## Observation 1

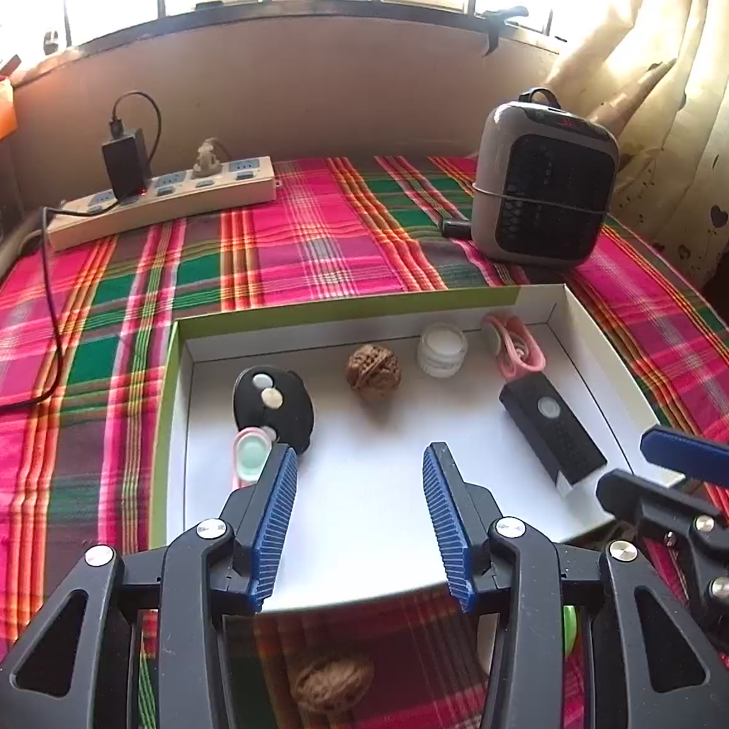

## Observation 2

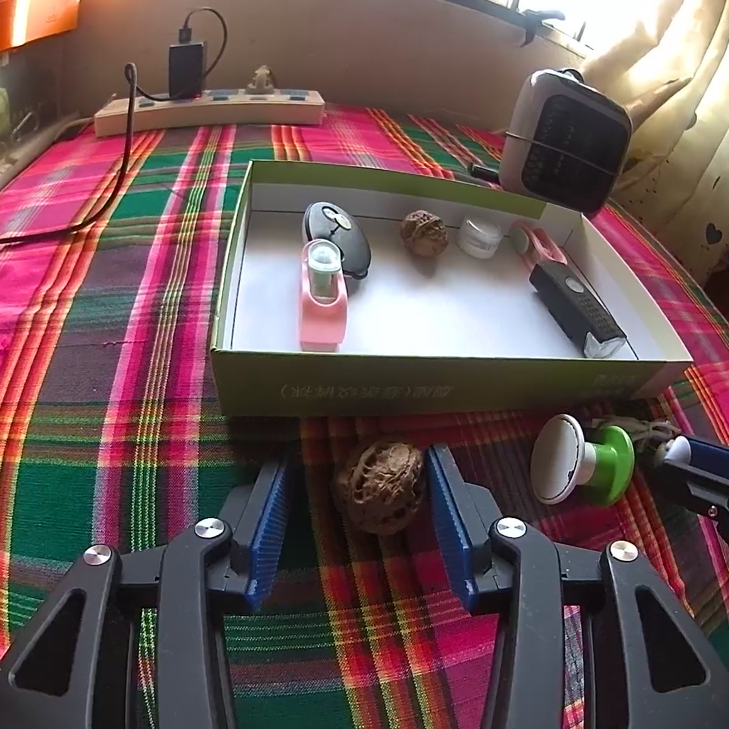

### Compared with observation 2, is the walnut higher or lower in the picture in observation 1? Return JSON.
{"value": "higher"}

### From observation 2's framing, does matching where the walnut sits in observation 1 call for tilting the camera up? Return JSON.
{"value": "no"}

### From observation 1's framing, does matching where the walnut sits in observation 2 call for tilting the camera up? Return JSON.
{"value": "yes"}

